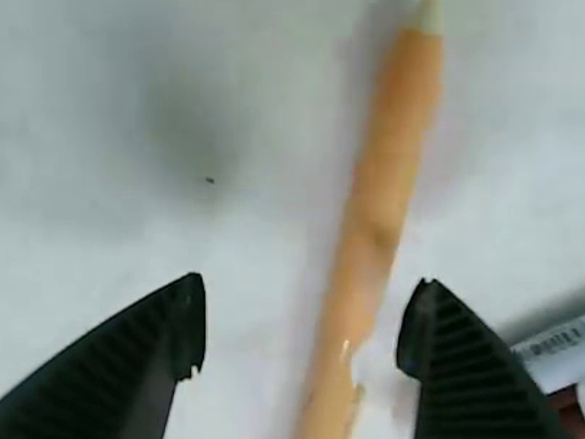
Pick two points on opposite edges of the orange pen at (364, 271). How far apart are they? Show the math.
Actual size: about 1.4 cm
Edges: (334, 264), (388, 278)
Size in pixels = sqrt((388 - 334)^2 + (278 - 264)^2) = 56 px
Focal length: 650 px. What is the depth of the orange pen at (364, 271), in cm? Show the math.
Depth = focal length * actual size / size in pixels = 650 * 1.4 / 56 = 16.2 cm
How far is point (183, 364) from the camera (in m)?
0.126
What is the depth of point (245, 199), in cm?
16.4
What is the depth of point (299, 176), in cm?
16.2
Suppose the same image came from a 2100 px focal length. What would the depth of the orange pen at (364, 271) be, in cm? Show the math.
Depth = focal length * actual size / size in pixels = 2100 * 1.4 / 56 = 52.5 cm
